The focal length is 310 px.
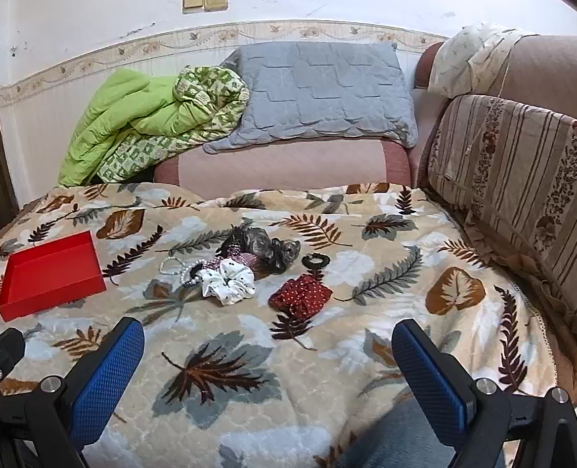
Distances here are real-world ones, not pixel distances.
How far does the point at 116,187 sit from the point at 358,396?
893 mm

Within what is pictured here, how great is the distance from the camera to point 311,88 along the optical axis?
85.4cm

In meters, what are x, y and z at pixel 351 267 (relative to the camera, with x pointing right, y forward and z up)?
(0.119, 0.563, -0.064)

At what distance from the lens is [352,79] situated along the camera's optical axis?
2.840ft

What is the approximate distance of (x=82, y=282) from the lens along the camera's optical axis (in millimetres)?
455

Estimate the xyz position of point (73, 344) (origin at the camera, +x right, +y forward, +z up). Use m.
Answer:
(-0.317, 0.347, -0.167)

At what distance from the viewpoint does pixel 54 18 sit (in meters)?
0.74

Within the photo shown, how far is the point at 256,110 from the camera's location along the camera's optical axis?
0.83 meters

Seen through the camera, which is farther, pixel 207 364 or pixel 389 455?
pixel 207 364

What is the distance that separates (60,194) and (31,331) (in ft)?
2.20

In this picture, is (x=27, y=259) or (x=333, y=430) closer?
(x=333, y=430)

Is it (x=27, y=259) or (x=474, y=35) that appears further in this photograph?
(x=474, y=35)

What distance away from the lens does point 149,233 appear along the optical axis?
2.277 feet

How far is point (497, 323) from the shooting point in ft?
1.25

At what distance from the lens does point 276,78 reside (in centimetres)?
84.8

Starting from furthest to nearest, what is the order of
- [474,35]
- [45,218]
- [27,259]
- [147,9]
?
[147,9] > [45,218] > [474,35] > [27,259]

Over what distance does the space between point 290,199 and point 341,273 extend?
0.33 m

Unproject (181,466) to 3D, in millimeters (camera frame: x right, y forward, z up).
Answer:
(-108, 236, -248)

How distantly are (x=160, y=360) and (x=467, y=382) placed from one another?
1.214 ft

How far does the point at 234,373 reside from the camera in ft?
1.12

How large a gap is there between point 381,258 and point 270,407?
0.38 m

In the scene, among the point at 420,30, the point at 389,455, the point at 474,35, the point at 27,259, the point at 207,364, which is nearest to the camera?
the point at 389,455

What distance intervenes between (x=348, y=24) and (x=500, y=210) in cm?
85.6
